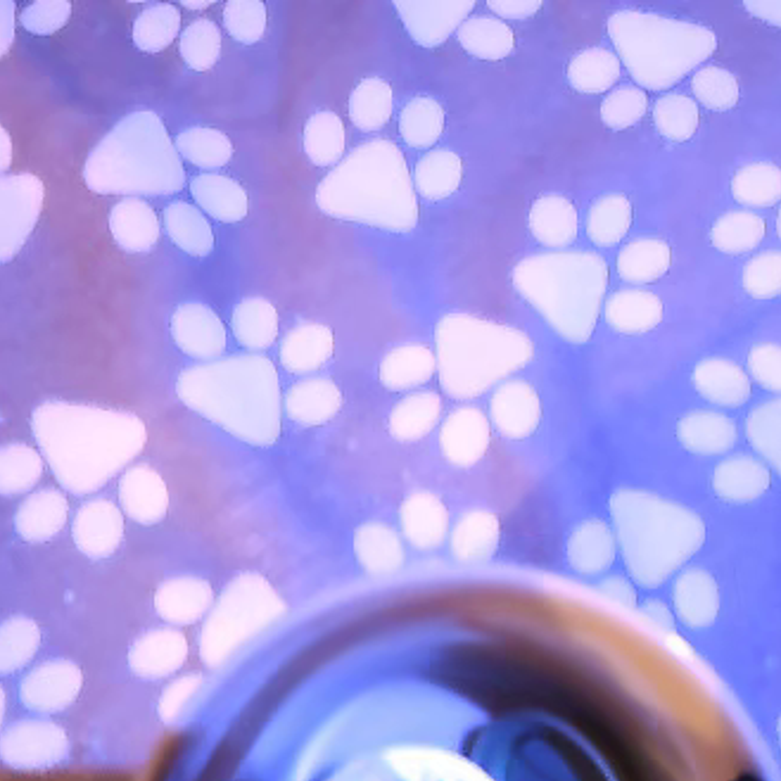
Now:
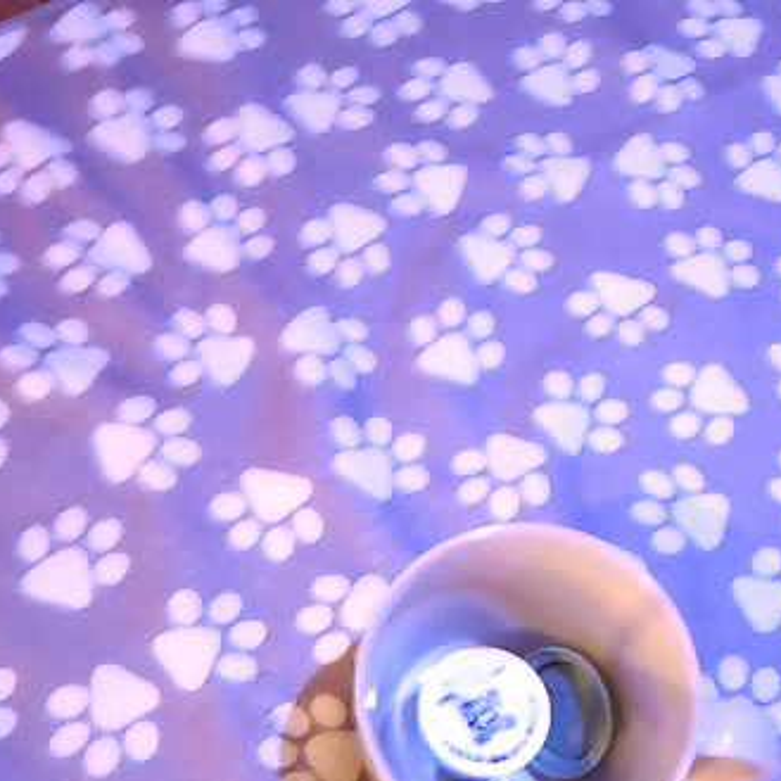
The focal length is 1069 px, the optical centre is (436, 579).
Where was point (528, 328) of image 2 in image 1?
[502, 123]
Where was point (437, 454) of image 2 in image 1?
[354, 357]
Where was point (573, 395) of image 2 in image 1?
[578, 237]
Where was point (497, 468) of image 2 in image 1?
[452, 376]
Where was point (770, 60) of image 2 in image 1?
out of view
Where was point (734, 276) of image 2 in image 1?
out of view
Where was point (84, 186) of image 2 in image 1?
out of view
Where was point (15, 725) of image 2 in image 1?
out of view
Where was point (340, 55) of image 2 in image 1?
out of view
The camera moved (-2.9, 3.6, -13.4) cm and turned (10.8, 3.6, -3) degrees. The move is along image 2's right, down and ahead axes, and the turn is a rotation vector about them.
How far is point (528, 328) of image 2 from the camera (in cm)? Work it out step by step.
In image 1: (502, 123)
Lens distortion: small
Corrected for the turn = (502, 123) rotated by (-10.8, -3.6, 3) degrees = (450, 349)
Shift in x = 450 − 528 = -78 px
Pixels from centre = 450 − 436 = 14 px
Depth = (focal length × move right − pixels from centre × move ahead) / shift = (1069 × (-2.9) − 14 × (-13.4)) / (-78) = (-3100.1 − (-187.6)) / (-78) = -2912.5 / (-78) = 37.3 cm
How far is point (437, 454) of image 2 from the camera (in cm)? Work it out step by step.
In image 1: (354, 357)
Lens distortion: small
Corrected for the turn = (354, 357) rotated by (-10.8, -3.6, 3) degrees = (295, 555)
Shift in x = 295 − 437 = -142 px
Pixels from centre = 295 − 436 = -141 px
Depth = (focal length × move right − pixels from centre × move ahead) / shift = (1069 × (-2.9) − (-141) × (-13.4)) / (-142) = (-3100.1 − 1889.4) / (-142) = -4989.5 / (-142) = 35.1 cm
